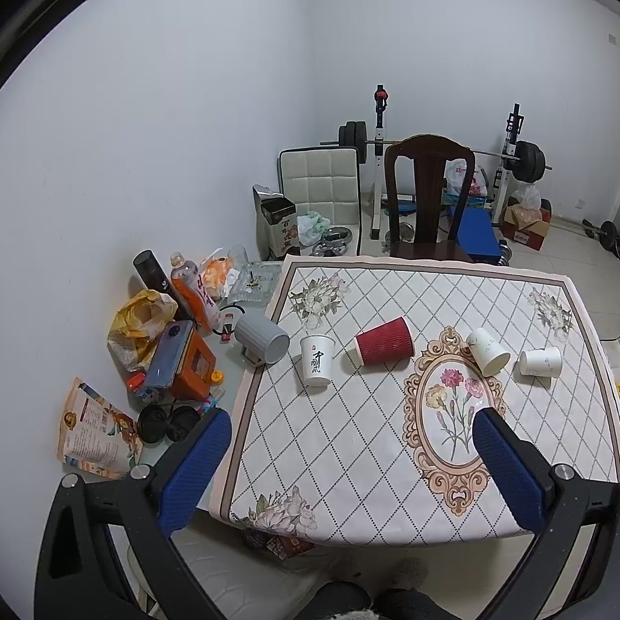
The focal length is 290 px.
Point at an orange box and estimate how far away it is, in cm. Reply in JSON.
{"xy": [191, 365], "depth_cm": 52.1}
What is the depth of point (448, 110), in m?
1.695
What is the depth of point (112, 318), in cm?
46.8
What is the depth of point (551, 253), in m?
1.965
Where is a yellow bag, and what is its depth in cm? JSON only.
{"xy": [141, 320], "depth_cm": 50.7}
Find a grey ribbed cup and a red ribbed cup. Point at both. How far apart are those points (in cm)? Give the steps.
Grey ribbed cup: at (263, 339), depth ≈ 57.3 cm
Red ribbed cup: at (384, 341), depth ≈ 56.3 cm
Gap across the image ≈ 24.2 cm
Depth gap = 57.3 − 56.3 = 1.0 cm
Straight-line distance = √(gap across the image² + depth gap²) = √(24.2² + 1.0²) = 24.2 cm
